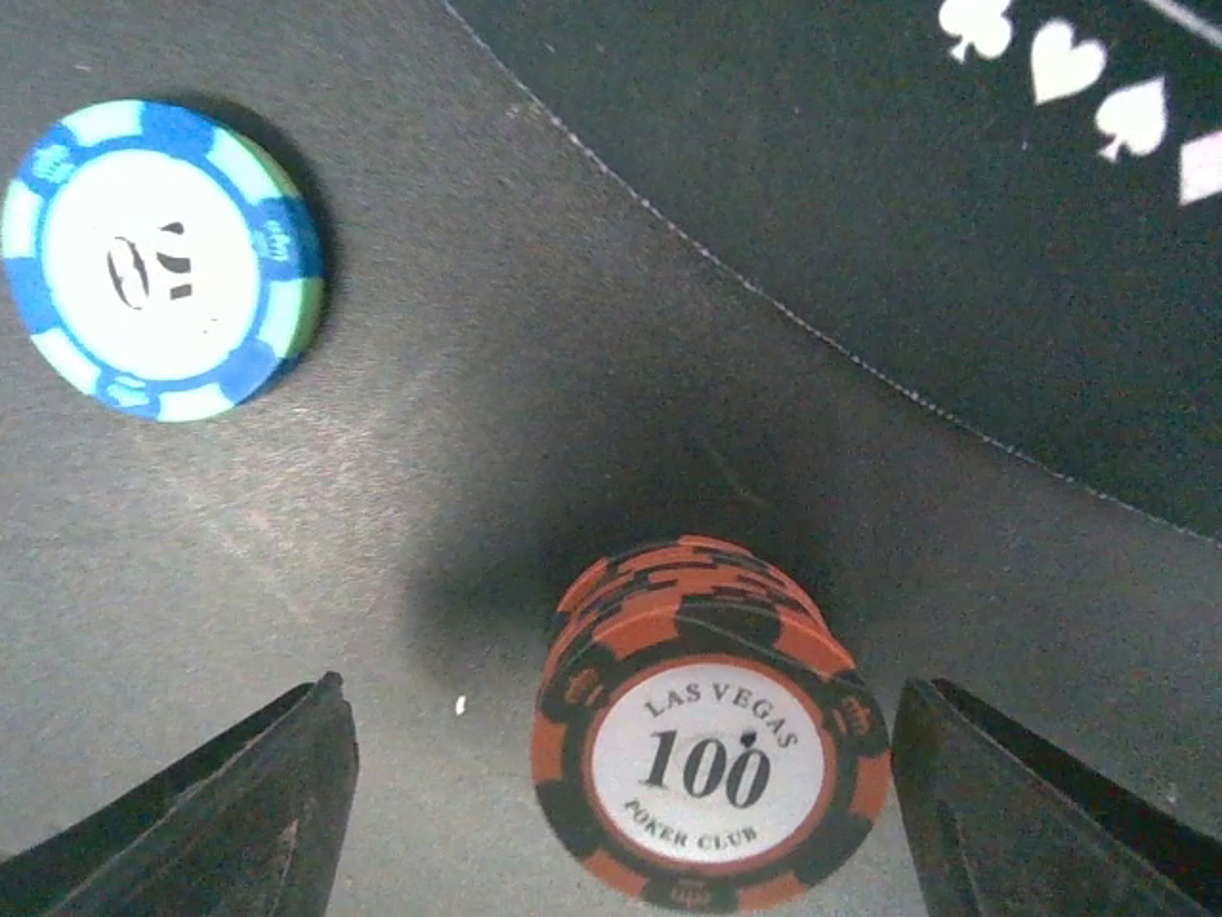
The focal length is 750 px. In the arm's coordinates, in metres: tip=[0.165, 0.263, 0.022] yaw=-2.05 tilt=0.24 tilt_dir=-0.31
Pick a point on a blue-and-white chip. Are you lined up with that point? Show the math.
Blue-and-white chip: at (163, 256)
Going straight down, the gripper lands at: (624, 721)
Error right in the picture ≈ -0.059 m
Error up in the picture ≈ 0.059 m
Picture right, in the arm's axes = (cos(yaw), sin(yaw)) = (cos(-2.05), sin(-2.05)) = (-0.461, -0.887)
Picture up, in the arm's axes = (-sin(yaw), cos(yaw)) = (0.887, -0.461)
Move = error right × picture right + error up × picture up = -0.059 × (-0.461, -0.887) + 0.059 × (0.887, -0.461) = (0.080, 0.025) m
Target = tip + move = (0.165, 0.263) + (0.080, 0.025) = (0.245, 0.288) m
Length of the move = √(0.080² + 0.025²) = 0.084 m
Lined up (within 0.02 m)? 0.084 ≥ 0.02, so no
